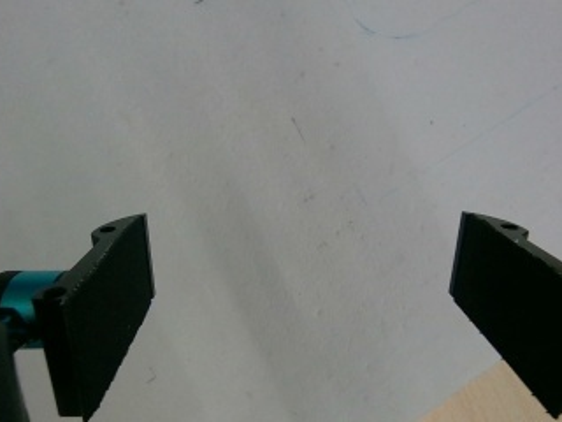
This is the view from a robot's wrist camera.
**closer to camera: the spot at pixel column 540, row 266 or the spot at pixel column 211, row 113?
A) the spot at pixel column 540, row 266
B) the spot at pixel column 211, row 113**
A

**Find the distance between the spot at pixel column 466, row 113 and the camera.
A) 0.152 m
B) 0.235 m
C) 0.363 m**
B

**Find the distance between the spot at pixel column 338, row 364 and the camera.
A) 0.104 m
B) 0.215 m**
B

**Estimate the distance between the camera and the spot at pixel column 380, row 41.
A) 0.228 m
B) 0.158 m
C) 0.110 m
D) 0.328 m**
A

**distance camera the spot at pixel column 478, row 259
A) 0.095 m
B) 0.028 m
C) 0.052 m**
A

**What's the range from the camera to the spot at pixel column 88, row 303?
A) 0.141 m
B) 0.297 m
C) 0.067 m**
C

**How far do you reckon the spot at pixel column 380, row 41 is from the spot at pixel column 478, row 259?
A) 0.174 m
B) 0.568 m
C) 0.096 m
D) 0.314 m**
A

